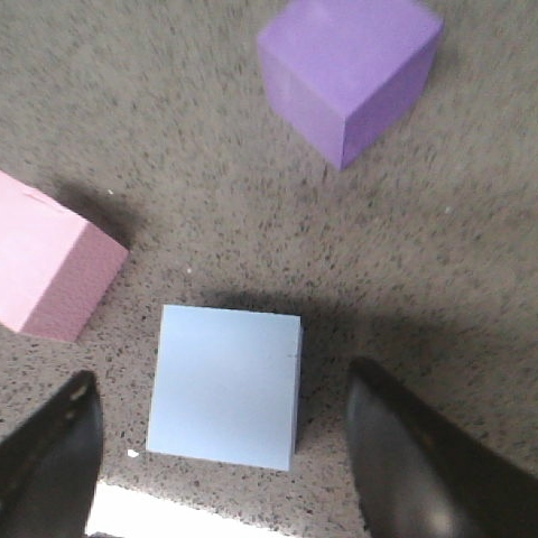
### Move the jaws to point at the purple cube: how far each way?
5.3 centimeters to the right and 6.5 centimeters up.

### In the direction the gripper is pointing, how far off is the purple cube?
Around 16.6 centimeters.

